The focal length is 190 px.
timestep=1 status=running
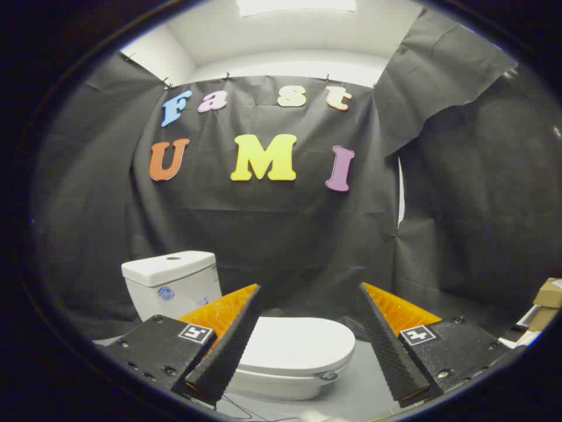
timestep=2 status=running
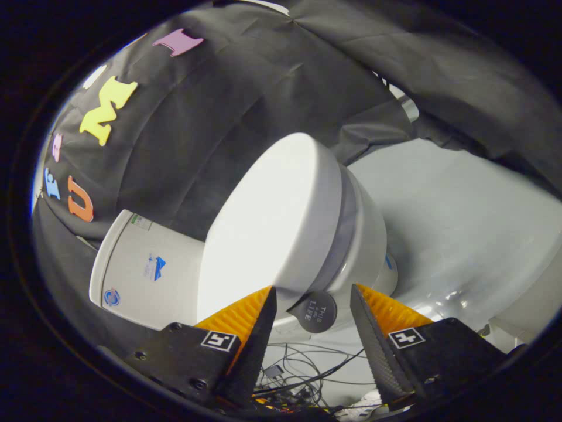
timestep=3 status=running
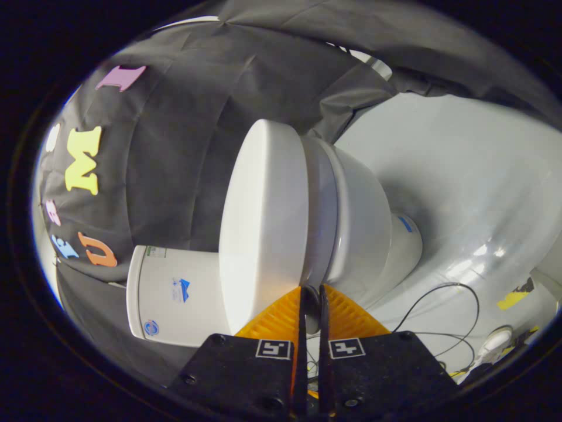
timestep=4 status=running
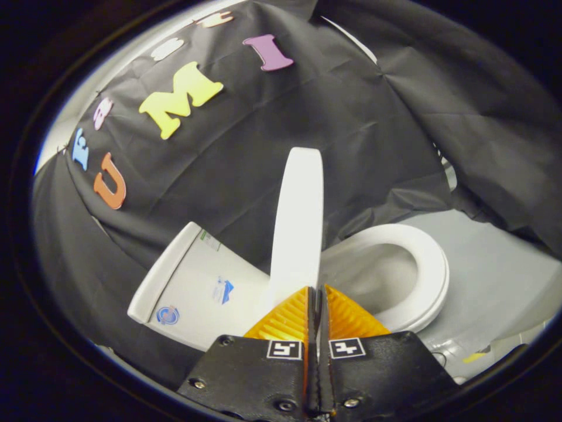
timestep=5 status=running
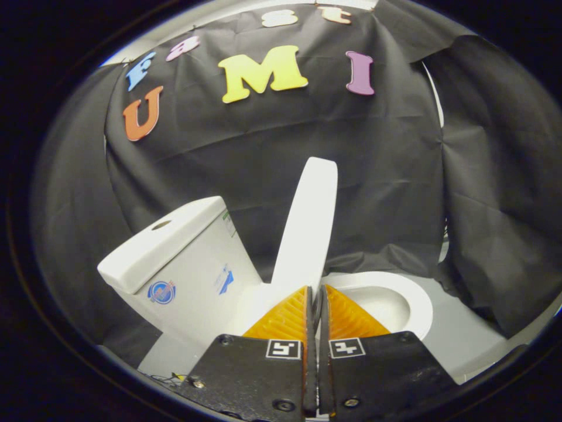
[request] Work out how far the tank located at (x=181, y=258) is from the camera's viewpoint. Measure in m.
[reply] 0.277 meters
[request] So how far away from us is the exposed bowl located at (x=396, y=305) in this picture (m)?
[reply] 0.362 meters
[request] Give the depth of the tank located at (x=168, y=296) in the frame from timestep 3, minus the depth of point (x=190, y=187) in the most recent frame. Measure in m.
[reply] -0.562 meters
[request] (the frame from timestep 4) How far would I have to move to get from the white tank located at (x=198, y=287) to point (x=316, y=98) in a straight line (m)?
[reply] 0.941 meters
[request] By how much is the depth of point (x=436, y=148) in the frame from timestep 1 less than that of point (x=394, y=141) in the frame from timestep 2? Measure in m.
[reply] 0.221 meters
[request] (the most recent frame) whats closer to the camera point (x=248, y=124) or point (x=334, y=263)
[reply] point (x=248, y=124)
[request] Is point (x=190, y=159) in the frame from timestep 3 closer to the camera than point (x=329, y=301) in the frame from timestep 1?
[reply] yes
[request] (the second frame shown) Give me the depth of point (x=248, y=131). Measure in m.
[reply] 0.820 meters
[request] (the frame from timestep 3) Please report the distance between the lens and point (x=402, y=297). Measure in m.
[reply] 0.369 meters
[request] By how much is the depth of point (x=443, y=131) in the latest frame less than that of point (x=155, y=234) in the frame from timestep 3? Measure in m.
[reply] 0.418 meters
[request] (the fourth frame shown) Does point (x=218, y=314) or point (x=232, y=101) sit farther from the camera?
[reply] point (x=232, y=101)
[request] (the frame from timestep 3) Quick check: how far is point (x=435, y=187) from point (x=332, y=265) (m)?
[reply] 0.454 meters
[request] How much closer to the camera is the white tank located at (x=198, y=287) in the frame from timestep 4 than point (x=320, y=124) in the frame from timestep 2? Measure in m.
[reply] 0.466 meters
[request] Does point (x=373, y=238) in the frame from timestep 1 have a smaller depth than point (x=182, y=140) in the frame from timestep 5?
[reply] no
